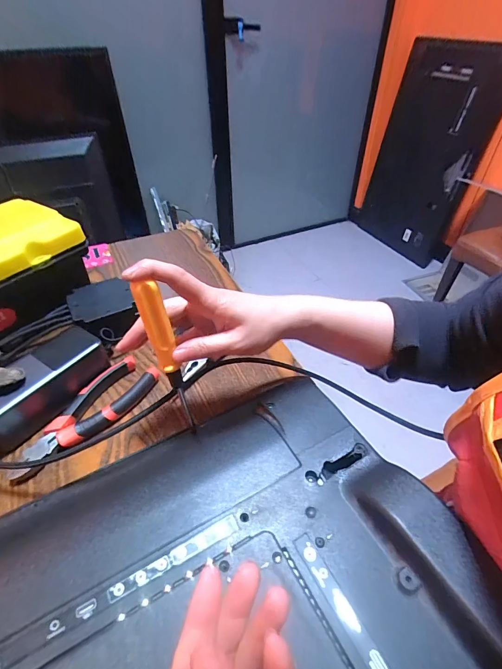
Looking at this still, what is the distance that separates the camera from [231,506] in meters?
0.26

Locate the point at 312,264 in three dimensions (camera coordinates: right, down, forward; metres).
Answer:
(0.331, -0.375, 1.856)

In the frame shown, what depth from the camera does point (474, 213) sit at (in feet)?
4.77

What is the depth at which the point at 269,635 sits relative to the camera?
136 mm

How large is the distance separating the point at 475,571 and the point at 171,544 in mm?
190

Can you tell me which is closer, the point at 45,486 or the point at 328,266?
the point at 45,486

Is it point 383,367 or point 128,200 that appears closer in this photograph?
point 383,367

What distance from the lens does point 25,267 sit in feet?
1.28

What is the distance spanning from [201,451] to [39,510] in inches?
5.30

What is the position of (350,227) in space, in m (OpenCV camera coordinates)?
(0.557, -0.595, 1.934)

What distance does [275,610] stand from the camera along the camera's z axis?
0.14 m

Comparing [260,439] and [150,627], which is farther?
[260,439]

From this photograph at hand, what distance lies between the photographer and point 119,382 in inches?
15.47

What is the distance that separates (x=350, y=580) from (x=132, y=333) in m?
0.23

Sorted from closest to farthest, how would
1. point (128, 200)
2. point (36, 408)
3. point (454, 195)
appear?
1. point (36, 408)
2. point (454, 195)
3. point (128, 200)

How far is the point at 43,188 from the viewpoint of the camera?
1.29 metres

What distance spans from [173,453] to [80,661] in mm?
145

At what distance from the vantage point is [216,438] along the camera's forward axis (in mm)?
310

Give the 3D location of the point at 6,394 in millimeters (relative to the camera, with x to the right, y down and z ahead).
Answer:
(-227, 55, 322)

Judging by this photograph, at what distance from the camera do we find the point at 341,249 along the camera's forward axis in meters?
1.87

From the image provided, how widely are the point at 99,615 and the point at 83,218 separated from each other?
1472 mm

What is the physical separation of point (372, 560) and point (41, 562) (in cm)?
21.9

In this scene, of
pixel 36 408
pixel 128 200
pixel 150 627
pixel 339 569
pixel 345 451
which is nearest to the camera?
pixel 150 627
